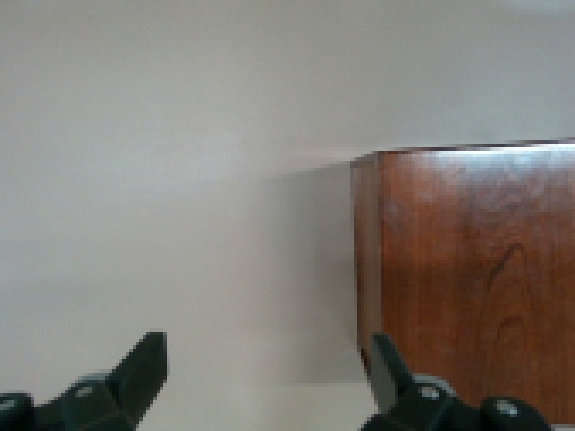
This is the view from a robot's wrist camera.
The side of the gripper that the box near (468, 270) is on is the right.
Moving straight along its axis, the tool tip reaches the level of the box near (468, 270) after 9 inches.
